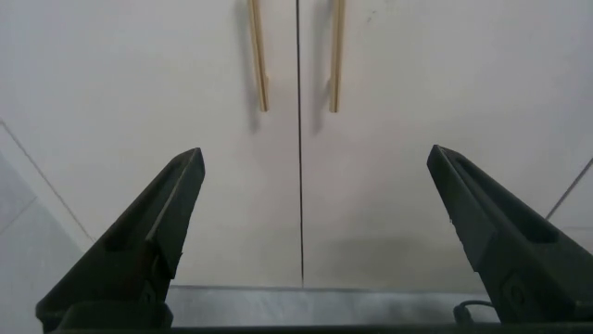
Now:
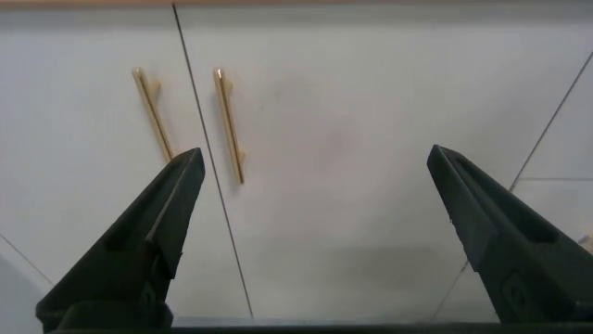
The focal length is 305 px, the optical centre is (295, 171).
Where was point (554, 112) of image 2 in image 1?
out of view
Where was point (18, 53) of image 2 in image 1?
[129, 39]
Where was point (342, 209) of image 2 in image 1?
[406, 194]
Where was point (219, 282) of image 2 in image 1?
[269, 271]
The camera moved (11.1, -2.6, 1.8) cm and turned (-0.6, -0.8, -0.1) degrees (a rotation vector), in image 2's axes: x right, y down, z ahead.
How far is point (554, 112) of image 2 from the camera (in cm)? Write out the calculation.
In image 1: out of view, so can't triangulate
Depth by eye: about 33.9 cm
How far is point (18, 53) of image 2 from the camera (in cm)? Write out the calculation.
In image 1: (129, 39)
Lens distortion: small
With the camera's turn undone = (129, 39) rotated by (0.6, 0.8, 0.1) degrees = (134, 36)
Parallax in x = 134 - 18 = 116 px
Pixels from centre = 134 - 295 = -161 px
Depth = (focal length * move right - pixels from centre * move ahead) / parallax = (305 * 11.1 - (-161) * 1.8) / 116 = (3385.5 - (-289.8)) / 116 = 3675.3 / 116 = 31.7 cm
